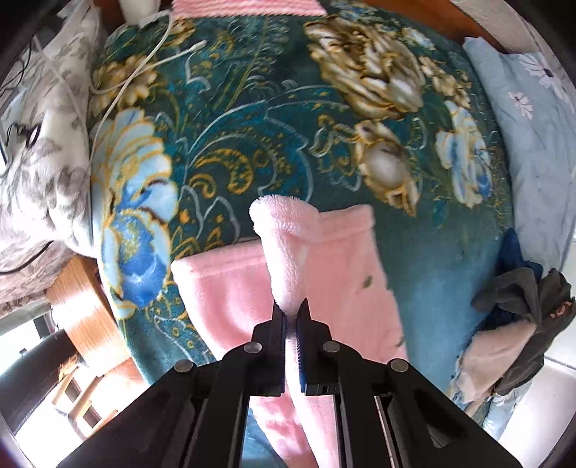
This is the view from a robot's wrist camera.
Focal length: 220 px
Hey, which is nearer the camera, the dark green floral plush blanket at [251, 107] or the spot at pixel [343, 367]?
The spot at pixel [343, 367].
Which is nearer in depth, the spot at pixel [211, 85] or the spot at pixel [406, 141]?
Going with the spot at pixel [211, 85].
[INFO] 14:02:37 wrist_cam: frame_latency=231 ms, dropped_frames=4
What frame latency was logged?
231 ms
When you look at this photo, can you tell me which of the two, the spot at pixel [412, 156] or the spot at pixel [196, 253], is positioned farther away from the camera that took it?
The farther one is the spot at pixel [412, 156].
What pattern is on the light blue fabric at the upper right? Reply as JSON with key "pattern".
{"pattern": "white flowers"}
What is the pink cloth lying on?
A green floral blanket
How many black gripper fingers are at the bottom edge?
There are two black gripper fingers.
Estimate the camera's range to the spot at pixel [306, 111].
Its depth is about 21.9 cm.
